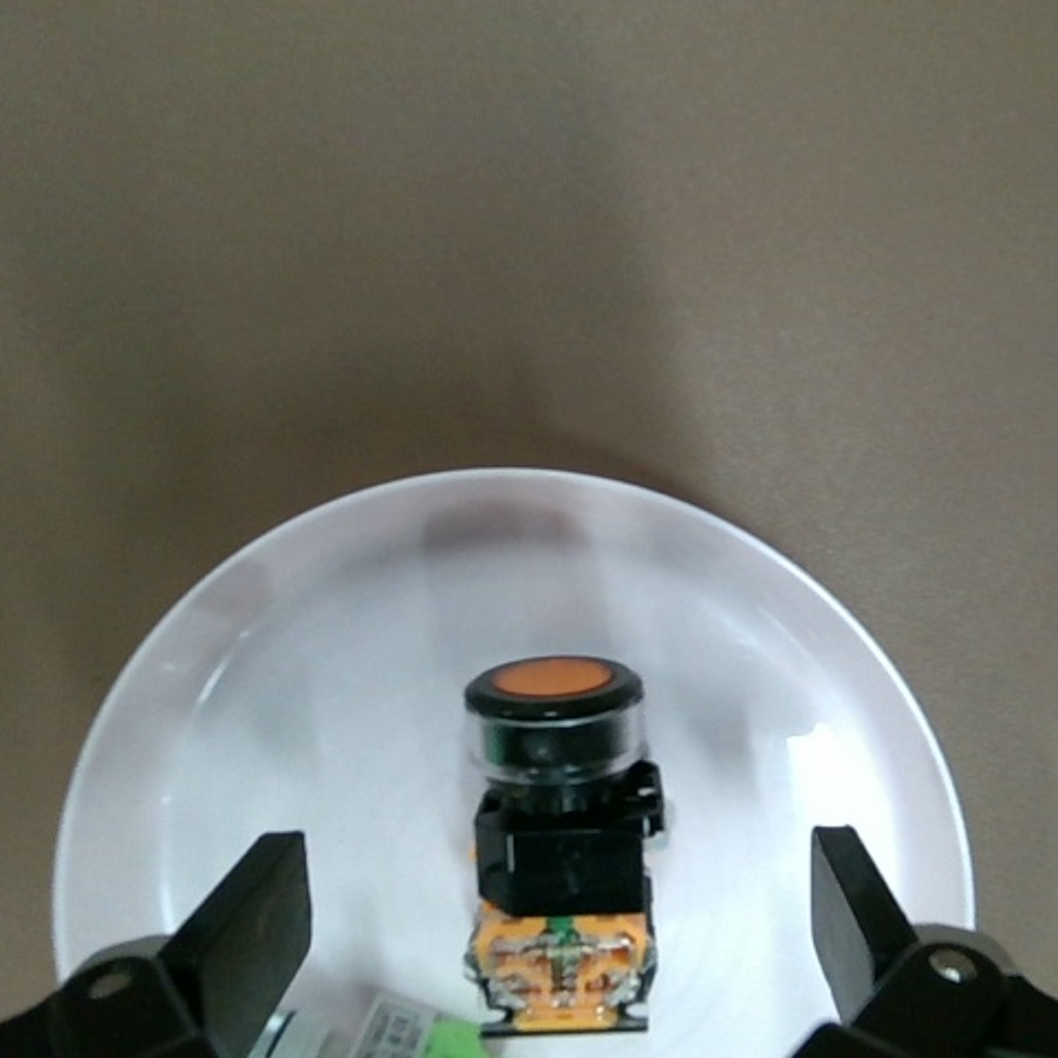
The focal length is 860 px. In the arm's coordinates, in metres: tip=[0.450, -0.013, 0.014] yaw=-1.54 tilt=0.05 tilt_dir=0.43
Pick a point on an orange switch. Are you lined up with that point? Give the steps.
Orange switch: at (552, 849)
Spot straight below the gripper: (559, 842)
Offset right in the image: about -0.001 m
Offset up in the image: about 0.002 m
Image right, in the arm's axes = (cos(yaw), sin(yaw)) = (cos(-1.54), sin(-1.54)) = (0.031, -1.000)
Image up, in the arm's axes = (-sin(yaw), cos(yaw)) = (1.000, 0.031)
Move = offset right * image right + offset up * image up = -0.001 * (0.031, -1.000) + 0.002 * (1.000, 0.031) = (0.002, 0.001) m
New position = tip + move = (0.450, -0.013) + (0.002, 0.001) = (0.452, -0.012) m
Length of the move = sqrt(0.002^2 + 0.001^2) = 0.002 m
Lined up (within 0.02 m)? 0.002 < 0.02, so yes
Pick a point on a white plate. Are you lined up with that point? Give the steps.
White plate: at (236, 686)
Spot straight below the gripper: (559, 842)
Offset right in the image: about -0.068 m
Offset up in the image: about 0.027 m
Image right, in the arm's axes = (cos(yaw), sin(yaw)) = (cos(-1.54), sin(-1.54)) = (0.031, -1.000)
Image up, in the arm's axes = (-sin(yaw), cos(yaw)) = (1.000, 0.031)
Move = offset right * image right + offset up * image up = -0.068 * (0.031, -1.000) + 0.027 * (1.000, 0.031) = (0.025, 0.069) m
New position = tip + move = (0.450, -0.013) + (0.025, 0.069) = (0.475, 0.056) m
Length of the move = sqrt(0.025^2 + 0.069^2) = 0.073 m
Lined up (within 0.02 m)? 0.073 >= 0.02, so no
